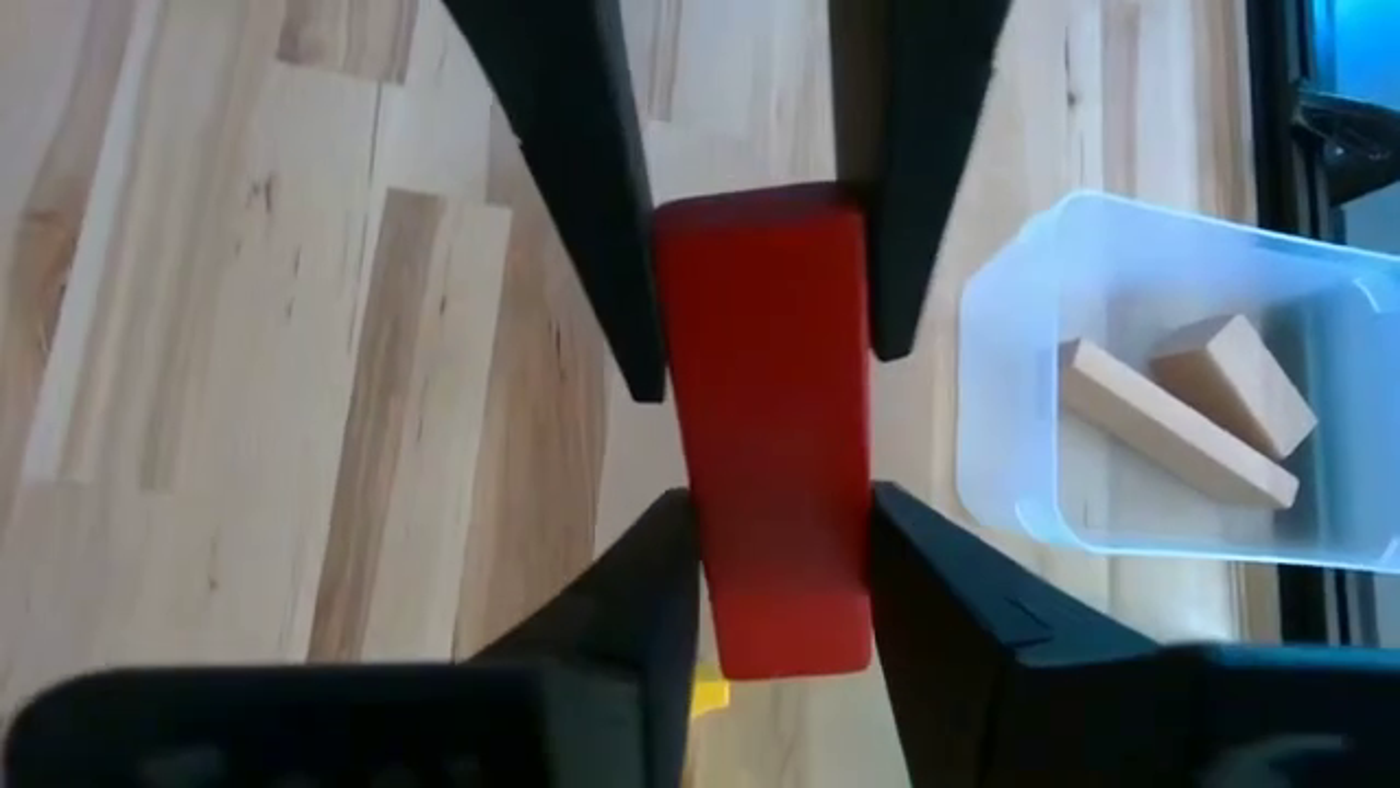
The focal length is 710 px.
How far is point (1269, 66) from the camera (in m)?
0.362
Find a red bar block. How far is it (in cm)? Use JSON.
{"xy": [760, 250], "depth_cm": 8.2}
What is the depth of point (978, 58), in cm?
7.4
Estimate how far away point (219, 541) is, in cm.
22.3
